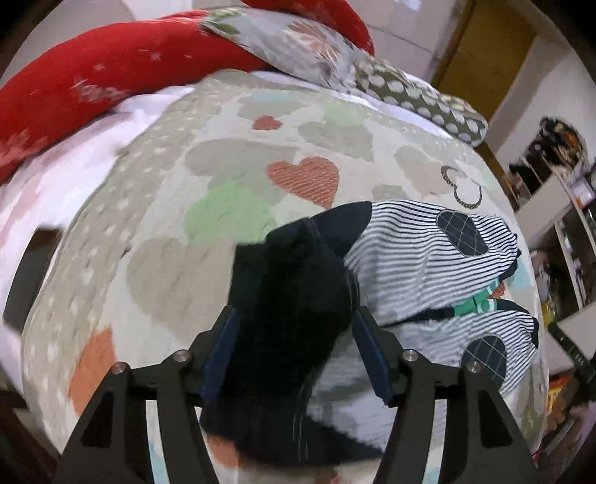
Please report the distance between the lens and pixel [377, 366]. (in metres) Roughly is fine.
0.08 m
Tell me the distance from the viewpoint to the heart-patterned blanket at pixel [223, 163]. (in metres) Roughly is fine.
0.27 m
I want to know how far pixel [419, 246] is from the camera. (in metres) Roughly is fine.
0.22 m
Does pixel [429, 373] appear deeper in the image than pixel [418, 337]? Answer yes or no.
No
